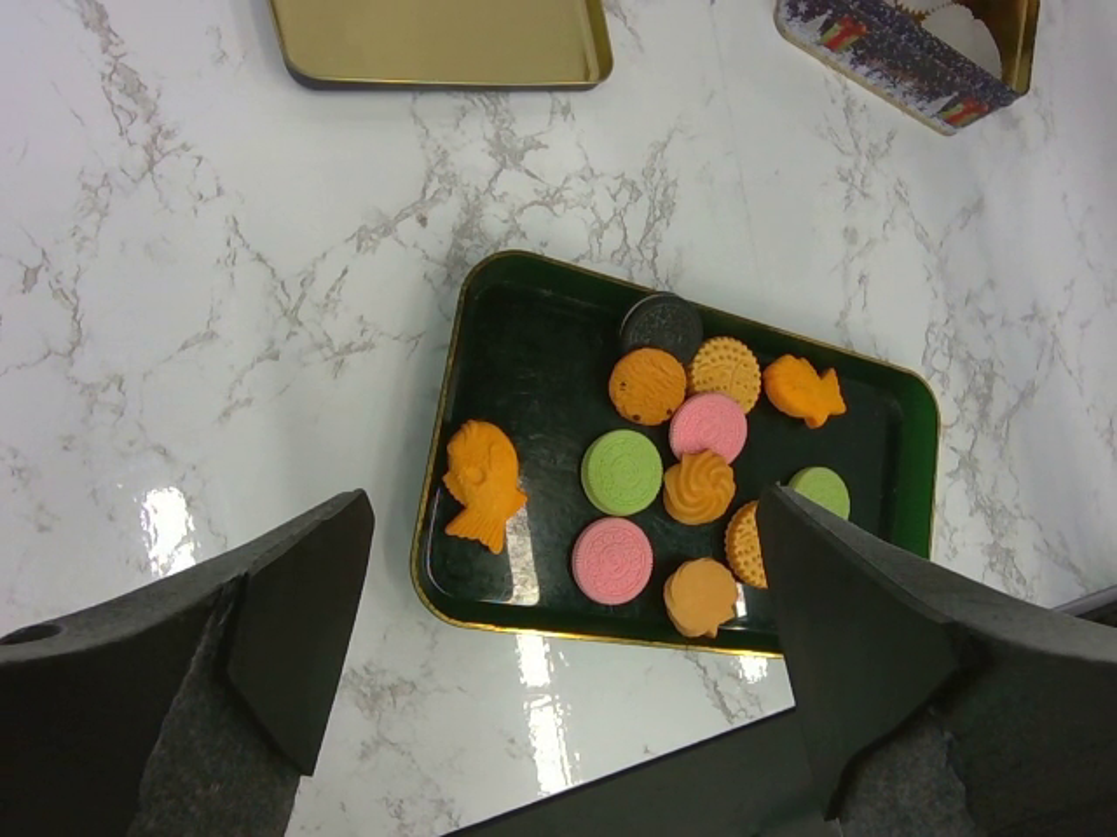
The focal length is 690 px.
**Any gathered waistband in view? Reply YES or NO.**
NO.

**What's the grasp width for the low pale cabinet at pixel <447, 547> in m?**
Not visible.

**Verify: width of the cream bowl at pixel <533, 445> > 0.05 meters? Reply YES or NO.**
Cream bowl not visible.

